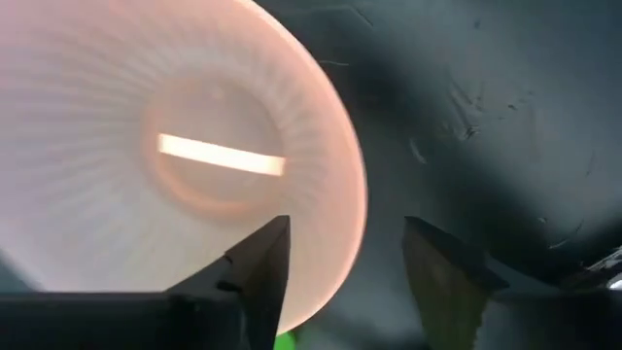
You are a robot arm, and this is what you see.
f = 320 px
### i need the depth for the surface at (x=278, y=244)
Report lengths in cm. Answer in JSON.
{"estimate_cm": 8.4}

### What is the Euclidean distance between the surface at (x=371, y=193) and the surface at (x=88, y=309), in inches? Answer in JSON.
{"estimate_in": 6.8}

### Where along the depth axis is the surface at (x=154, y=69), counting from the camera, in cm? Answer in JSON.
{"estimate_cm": 17.2}

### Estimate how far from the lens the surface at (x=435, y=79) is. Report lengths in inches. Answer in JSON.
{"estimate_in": 6.4}

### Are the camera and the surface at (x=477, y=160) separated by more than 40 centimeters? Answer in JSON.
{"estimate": false}

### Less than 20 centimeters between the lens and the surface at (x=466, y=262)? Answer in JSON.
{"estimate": true}

